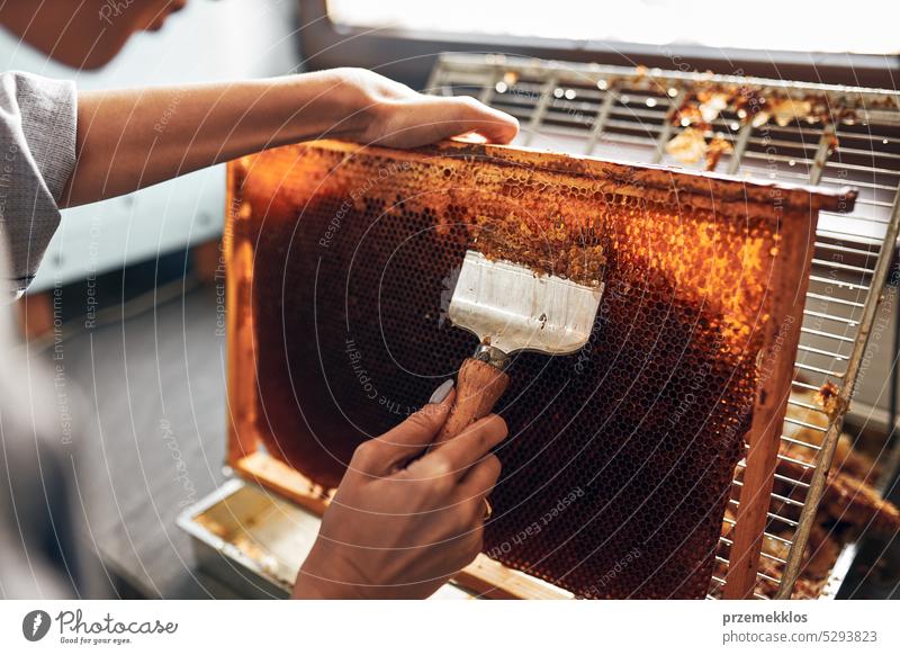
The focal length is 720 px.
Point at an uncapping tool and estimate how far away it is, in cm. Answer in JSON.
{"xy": [511, 326], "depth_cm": 46.2}
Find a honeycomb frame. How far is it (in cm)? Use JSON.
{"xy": [567, 196], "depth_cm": 45.7}
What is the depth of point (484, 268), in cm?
47.7
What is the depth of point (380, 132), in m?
0.51
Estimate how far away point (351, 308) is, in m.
0.56
